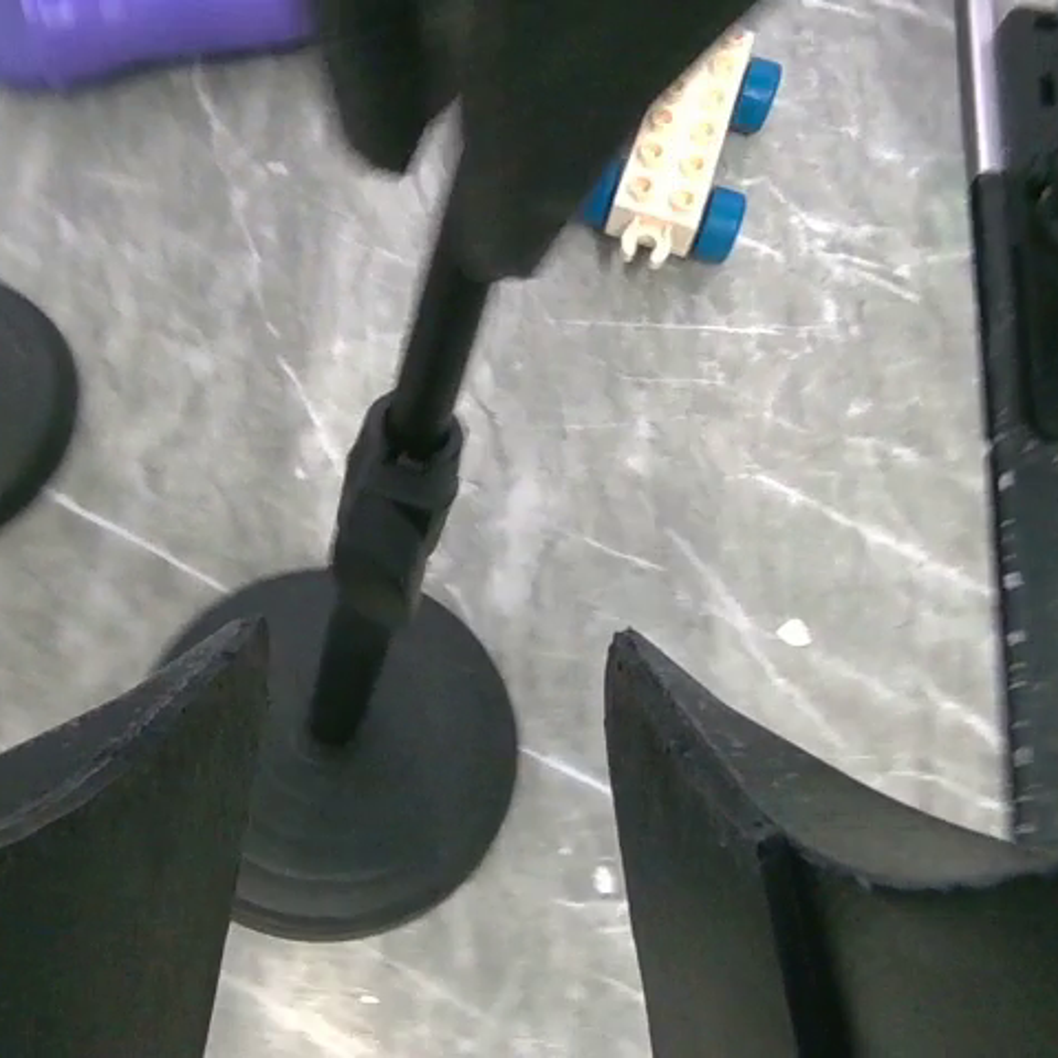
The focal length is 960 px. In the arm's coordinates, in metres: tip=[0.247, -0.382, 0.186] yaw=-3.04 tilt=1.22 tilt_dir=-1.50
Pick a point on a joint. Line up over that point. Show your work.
Joint: pixel (397, 486)
Where the gripper would land: (421, 755)
Offset right in the image ≈ -0.008 m
Offset up in the image ≈ 0.034 m
Image right, in the arm's axes = (cos(yaw), sin(yaw)) = (cos(-3.04), sin(-3.04)) = (-0.995, -0.101)
Image up, in the arm's axes = (-sin(yaw), cos(yaw)) = (0.101, -0.995)
Move = offset right * image right + offset up * image up = -0.008 * (-0.995, -0.101) + 0.034 * (0.101, -0.995) = (0.011, -0.033) m
Goal = tip + move = (0.247, -0.382) + (0.011, -0.033) = (0.258, -0.415) m
Distance to move = sqrt(0.011^2 + (-0.033)^2) = 0.035 m
Lined up before moving (within 0.02 m)? 0.035 >= 0.02, so no
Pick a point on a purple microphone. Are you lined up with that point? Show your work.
Purple microphone: pixel (34, 42)
Where the gripper would land: (421, 755)
Offset right in the image ≈ -0.151 m
Offset up in the image ≈ 0.254 m
Image right, in the arm's axes = (cos(yaw), sin(yaw)) = (cos(-3.04), sin(-3.04)) = (-0.995, -0.101)
Image up, in the arm's axes = (-sin(yaw), cos(yaw)) = (0.101, -0.995)
Move = offset right * image right + offset up * image up = -0.151 * (-0.995, -0.101) + 0.254 * (0.101, -0.995) = (0.176, -0.237) m
Goal = tip + move = (0.247, -0.382) + (0.176, -0.237) = (0.423, -0.619) m
Distance to move = sqrt(0.176^2 + (-0.237)^2) = 0.295 m
Lined up (within 0.02 m)? 0.295 >= 0.02, so no
